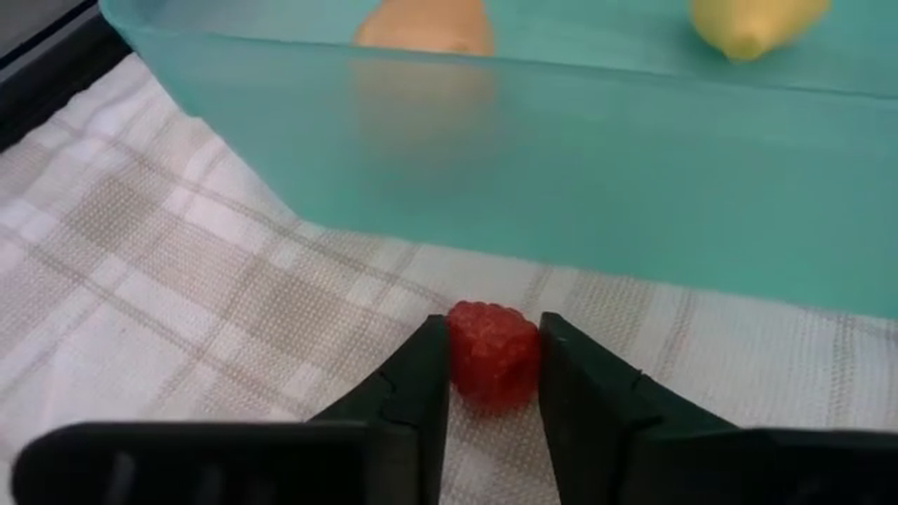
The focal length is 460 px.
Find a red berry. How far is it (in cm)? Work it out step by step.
Pixel: (493, 352)
Endpoints: (493, 303), (493, 415)
Apparent span = 415 - 303 = 112 px
Actual span: about 2.5 cm
Distance = focal length * actual span / apparent span = 460 * 2.5 / 112 = 10.3 cm
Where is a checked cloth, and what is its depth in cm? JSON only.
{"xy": [167, 293], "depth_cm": 12.6}
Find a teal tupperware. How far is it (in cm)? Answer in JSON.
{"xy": [563, 155], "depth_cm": 8.3}
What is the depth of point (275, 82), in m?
0.080
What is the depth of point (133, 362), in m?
0.115
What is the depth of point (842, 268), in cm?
9.7
